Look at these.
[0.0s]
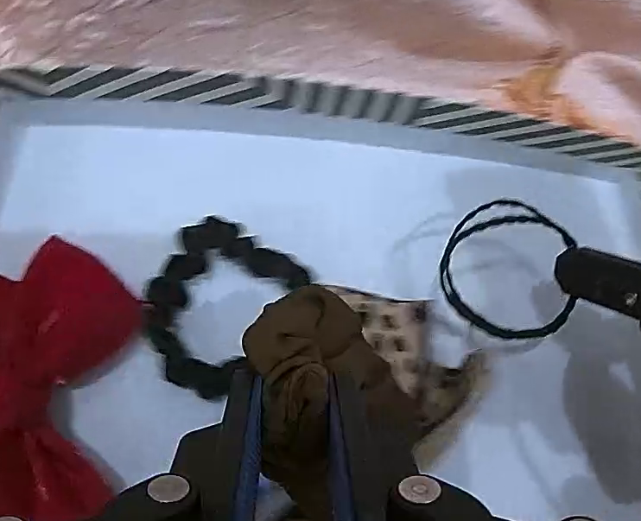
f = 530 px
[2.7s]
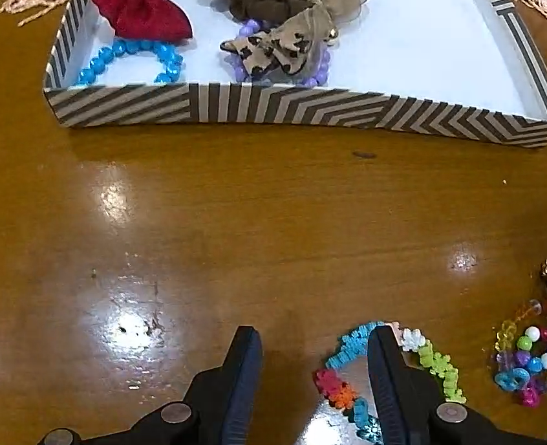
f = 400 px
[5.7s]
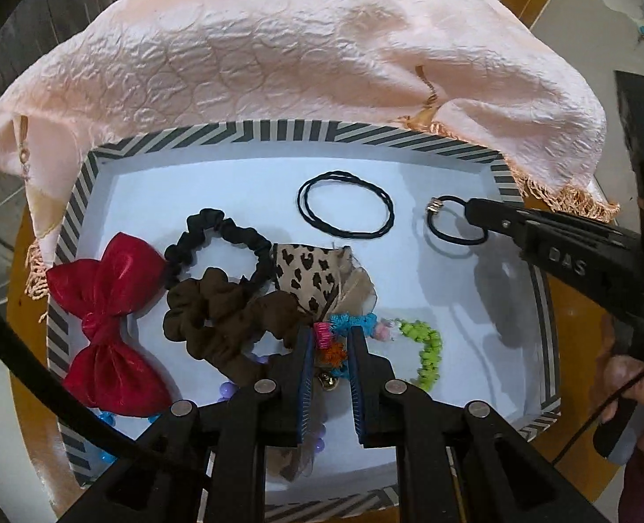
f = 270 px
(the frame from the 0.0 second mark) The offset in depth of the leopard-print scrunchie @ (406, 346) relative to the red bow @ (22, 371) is 4.1 cm.
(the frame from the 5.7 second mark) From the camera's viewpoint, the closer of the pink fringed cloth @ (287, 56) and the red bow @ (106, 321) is the red bow.
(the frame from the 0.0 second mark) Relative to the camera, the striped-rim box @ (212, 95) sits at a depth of 20.2 cm.
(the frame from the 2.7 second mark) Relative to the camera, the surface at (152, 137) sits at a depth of 21.0 cm.
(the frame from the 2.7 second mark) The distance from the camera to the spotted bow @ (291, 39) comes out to 20.0 cm.
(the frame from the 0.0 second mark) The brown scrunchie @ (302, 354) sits 12.9 cm from the camera.
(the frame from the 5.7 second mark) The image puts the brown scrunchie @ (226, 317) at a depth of 12.6 cm.
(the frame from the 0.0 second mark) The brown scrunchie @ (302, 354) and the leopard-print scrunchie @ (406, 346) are 6.9 cm apart.
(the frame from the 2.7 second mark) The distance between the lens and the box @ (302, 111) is 20.6 cm.
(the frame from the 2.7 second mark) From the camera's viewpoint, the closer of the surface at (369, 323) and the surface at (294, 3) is the surface at (369, 323).
